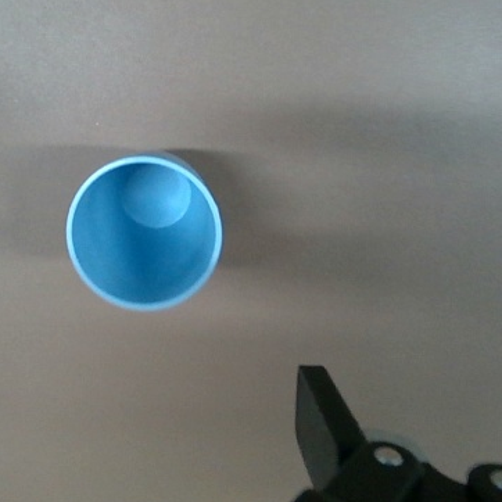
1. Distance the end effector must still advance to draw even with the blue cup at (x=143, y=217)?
Roughly 21.0 centimetres.
